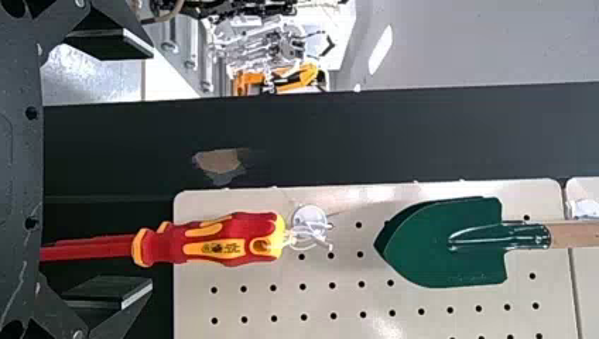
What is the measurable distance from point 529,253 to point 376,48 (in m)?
2.889

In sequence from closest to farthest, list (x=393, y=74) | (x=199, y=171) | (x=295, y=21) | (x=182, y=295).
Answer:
(x=182, y=295) < (x=199, y=171) < (x=393, y=74) < (x=295, y=21)

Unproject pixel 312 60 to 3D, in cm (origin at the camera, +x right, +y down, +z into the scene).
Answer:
(14.5, -121.0, 340.2)

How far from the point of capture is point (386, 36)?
8.873 feet

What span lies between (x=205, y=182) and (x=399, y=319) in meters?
0.240

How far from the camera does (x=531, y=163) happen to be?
1.132 ft

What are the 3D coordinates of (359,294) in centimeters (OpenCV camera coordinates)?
(5.8, 12.3, 29.6)

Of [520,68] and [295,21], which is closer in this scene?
[520,68]

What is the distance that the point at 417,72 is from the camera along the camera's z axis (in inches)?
95.41

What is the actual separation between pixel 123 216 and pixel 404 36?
265.4cm

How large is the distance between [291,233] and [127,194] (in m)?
0.203

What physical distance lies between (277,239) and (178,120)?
0.203 meters

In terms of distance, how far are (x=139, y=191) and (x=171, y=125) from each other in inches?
3.12

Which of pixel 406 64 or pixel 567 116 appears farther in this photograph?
pixel 406 64

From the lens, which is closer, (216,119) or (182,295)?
(182,295)

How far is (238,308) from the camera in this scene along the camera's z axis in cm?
29.2

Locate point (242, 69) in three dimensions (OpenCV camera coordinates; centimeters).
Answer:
(-60.2, -103.3, 319.5)

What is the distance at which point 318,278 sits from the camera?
297 mm

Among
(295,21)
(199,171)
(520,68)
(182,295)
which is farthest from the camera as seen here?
(295,21)

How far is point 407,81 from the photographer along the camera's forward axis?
2559 mm

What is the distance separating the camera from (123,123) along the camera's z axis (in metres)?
0.333

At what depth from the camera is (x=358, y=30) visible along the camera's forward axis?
310.1 cm

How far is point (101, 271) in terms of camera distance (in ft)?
0.989
